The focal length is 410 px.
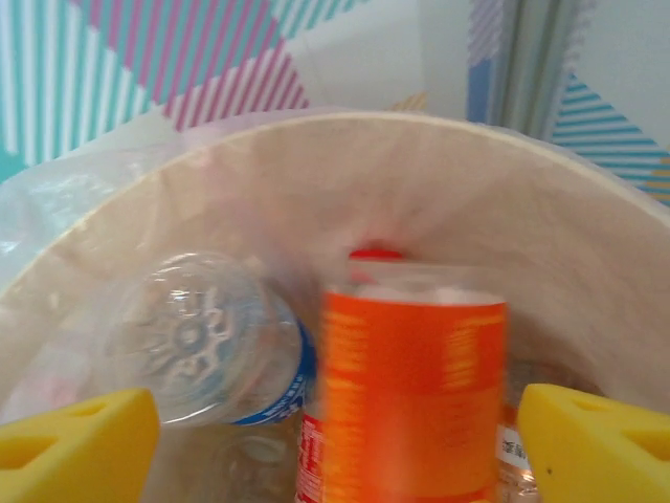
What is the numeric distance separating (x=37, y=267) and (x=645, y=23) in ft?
1.066

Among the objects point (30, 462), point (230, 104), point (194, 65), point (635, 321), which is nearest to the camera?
point (30, 462)

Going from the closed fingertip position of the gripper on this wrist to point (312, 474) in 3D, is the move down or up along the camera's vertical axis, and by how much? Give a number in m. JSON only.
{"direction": "down", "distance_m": 0.060}

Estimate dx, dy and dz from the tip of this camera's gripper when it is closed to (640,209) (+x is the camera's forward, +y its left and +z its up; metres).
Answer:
(0.016, -0.082, 0.047)

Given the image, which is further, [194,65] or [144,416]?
[194,65]

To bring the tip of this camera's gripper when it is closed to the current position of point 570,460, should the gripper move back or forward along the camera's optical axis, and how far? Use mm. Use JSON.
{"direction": "back", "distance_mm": 18}

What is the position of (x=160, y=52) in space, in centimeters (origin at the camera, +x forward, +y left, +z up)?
(22.7, 9.4, 11.1)

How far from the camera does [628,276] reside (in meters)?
0.123

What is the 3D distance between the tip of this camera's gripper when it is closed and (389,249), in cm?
10.7

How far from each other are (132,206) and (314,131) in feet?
0.252

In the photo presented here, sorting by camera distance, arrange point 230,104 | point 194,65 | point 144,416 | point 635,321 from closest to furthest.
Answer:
point 144,416 → point 635,321 → point 194,65 → point 230,104

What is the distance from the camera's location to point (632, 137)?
0.899ft

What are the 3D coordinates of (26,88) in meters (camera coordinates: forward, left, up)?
(0.217, 0.161, 0.087)

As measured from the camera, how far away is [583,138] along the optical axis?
31.8cm

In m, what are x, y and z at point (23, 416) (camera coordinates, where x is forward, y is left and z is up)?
(0.161, 0.121, -0.065)

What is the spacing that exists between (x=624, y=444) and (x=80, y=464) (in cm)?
8.7

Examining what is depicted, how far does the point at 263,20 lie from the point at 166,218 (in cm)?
13.8

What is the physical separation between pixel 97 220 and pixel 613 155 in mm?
332

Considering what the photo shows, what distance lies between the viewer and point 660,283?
0.370 ft

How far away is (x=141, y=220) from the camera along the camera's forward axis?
0.540ft

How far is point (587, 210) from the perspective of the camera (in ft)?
0.406

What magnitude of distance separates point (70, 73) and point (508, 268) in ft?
0.792

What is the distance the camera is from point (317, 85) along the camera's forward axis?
0.281 m

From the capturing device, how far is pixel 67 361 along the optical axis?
16.9cm

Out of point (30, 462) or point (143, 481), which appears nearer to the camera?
point (30, 462)

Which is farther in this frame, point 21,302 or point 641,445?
point 21,302

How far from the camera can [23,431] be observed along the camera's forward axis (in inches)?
2.79
